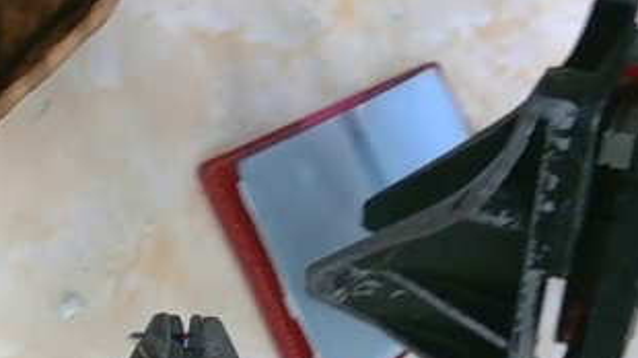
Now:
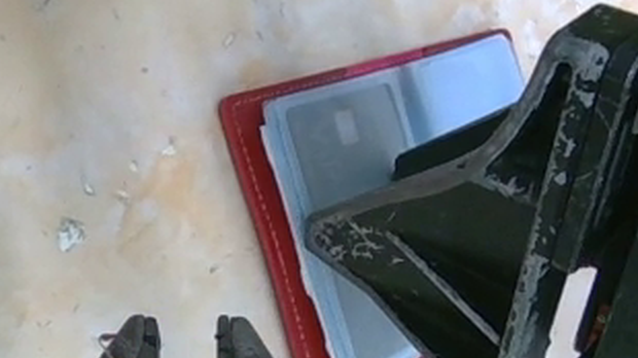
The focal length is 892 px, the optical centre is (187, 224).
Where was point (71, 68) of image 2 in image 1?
[62, 168]
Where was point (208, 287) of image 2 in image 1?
hidden
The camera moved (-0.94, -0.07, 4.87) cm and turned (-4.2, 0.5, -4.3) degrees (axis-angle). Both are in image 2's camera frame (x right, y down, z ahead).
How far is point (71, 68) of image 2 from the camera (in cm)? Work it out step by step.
Same point in image 1: (62, 168)
Lens distortion: small
Corrected for the turn = (62, 168) rotated by (4.2, -0.5, 4.3) degrees = (60, 92)
Disparity in y = 92 − 68 = 24 px
Pixels from centre = 92 − 224 = -132 px
Depth = (focal length × move down − pixels from centre × move ahead) / disparity = (892 × (-0.07) − (-132) × 4.87) / 24 = (-62.44 − (-642.84)) / 24 = 580.4 / 24 = 24.2 cm
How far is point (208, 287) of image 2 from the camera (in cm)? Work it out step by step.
Same point in image 1: hidden, so can't triangulate
Depth ≈ 25.9 cm
